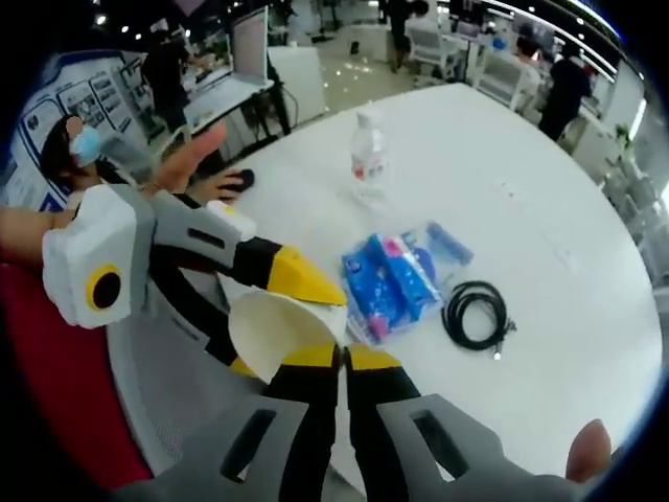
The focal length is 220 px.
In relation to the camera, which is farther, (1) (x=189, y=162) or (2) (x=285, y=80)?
(2) (x=285, y=80)

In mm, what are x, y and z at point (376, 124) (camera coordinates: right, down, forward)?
(52, -167, 269)

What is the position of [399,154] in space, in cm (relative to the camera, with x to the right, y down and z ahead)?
(14.0, -21.3, 46.7)

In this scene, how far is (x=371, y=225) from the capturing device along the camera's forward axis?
37.9 cm

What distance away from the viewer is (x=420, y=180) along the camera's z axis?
0.422 meters

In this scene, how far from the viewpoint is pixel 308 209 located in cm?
41.0

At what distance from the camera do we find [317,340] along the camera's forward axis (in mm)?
114

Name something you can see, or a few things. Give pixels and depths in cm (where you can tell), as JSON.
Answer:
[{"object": "cup", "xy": [280, 334], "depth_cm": 11.8}, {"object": "cable", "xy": [473, 314]}, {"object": "desk", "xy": [566, 220]}, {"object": "packet", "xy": [392, 283], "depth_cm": 28.4}, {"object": "bottle", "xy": [368, 158], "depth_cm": 30.7}]

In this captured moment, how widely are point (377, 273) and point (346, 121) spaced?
0.467m

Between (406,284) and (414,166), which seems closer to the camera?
(406,284)

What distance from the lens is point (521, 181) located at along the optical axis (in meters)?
0.403

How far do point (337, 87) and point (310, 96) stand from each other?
3.797ft

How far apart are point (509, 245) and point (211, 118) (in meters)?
0.741

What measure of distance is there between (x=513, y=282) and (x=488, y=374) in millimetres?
164

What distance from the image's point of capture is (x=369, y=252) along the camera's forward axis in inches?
12.24

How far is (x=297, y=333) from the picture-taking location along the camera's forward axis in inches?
4.54

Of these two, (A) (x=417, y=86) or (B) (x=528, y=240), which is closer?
(B) (x=528, y=240)

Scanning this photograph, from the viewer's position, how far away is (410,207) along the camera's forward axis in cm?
39.0
